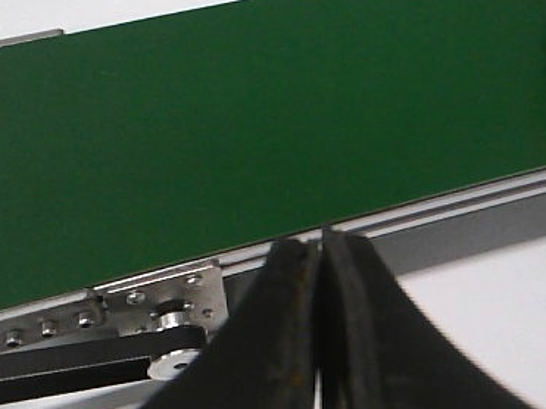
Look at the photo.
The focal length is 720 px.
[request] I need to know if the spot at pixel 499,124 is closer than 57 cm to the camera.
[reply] Yes.
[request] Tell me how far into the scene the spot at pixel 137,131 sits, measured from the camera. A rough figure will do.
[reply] 35 cm.
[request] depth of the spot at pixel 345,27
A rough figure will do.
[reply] 38 cm.
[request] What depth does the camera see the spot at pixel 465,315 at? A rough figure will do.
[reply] 37 cm.
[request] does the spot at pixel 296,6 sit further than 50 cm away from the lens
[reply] No.
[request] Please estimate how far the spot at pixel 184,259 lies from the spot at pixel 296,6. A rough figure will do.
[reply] 16 cm.
